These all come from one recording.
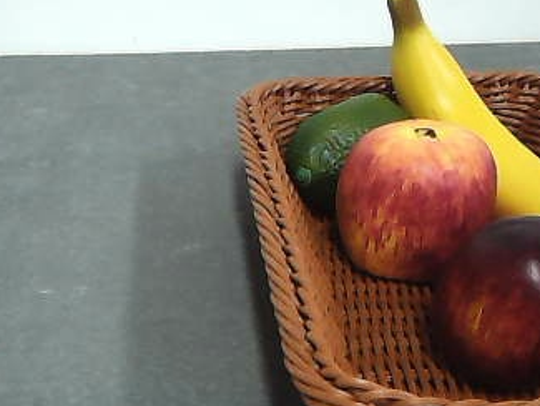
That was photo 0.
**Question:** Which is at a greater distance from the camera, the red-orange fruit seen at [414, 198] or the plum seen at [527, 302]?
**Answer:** red-orange fruit

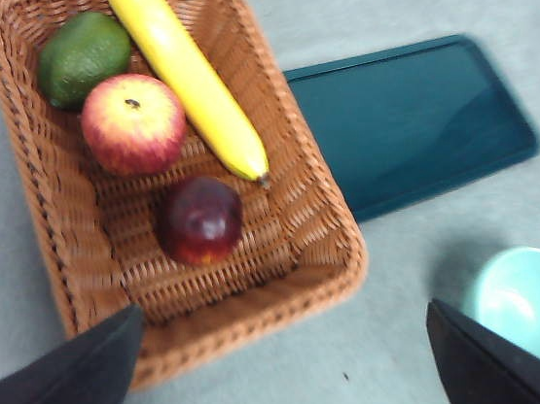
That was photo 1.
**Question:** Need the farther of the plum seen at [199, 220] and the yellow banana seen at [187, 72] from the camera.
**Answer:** yellow banana

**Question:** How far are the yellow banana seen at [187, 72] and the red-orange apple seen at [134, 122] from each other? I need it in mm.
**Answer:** 71

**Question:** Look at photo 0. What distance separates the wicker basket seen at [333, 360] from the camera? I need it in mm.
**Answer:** 230

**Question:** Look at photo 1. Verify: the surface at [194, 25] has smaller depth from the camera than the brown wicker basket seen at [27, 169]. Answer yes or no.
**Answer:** No.

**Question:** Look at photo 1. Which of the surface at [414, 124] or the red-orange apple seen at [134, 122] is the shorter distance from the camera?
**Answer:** red-orange apple seen at [134, 122]

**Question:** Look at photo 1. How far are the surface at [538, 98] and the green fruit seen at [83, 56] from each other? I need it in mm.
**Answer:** 469

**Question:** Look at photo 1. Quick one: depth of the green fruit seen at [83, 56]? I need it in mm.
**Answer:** 319

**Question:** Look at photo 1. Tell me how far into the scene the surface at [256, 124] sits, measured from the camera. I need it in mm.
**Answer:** 369

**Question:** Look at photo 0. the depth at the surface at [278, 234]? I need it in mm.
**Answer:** 299

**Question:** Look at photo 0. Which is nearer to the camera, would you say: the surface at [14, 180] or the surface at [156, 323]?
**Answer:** surface at [156, 323]

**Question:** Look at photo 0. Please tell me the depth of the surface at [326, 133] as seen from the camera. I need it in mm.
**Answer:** 396

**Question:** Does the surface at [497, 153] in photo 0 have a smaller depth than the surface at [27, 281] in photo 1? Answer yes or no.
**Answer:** No.

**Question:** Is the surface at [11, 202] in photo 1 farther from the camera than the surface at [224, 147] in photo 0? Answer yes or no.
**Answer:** No.

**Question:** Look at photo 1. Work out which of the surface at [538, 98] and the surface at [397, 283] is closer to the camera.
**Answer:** surface at [397, 283]

